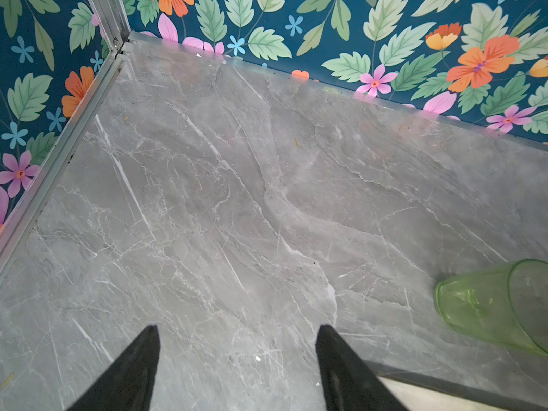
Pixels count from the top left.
Which is closest to the camera between the spot at column 385, row 14 and the spot at column 337, row 302?
A. the spot at column 385, row 14
B. the spot at column 337, row 302
B
Which is closest to the camera between the spot at column 54, row 100 and the spot at column 324, row 348?
A. the spot at column 324, row 348
B. the spot at column 54, row 100
A
Which is closest to the camera between the spot at column 299, row 137 and the spot at column 282, row 215?
A. the spot at column 299, row 137
B. the spot at column 282, row 215
B
Guess how far the spot at column 371, row 141 is from the lens.
A. 626 millimeters
B. 404 millimeters
C. 261 millimeters
D. 169 millimeters
B
Based on this photo, what's the distance between the spot at column 282, row 215 and the spot at column 54, row 100?
A. 52 millimeters
B. 102 millimeters
C. 199 millimeters
D. 390 millimeters
D
Between the spot at column 385, row 14 and the spot at column 337, row 302, how far is it?
A. 245 millimeters
B. 157 millimeters
C. 593 millimeters
D. 381 millimeters
D
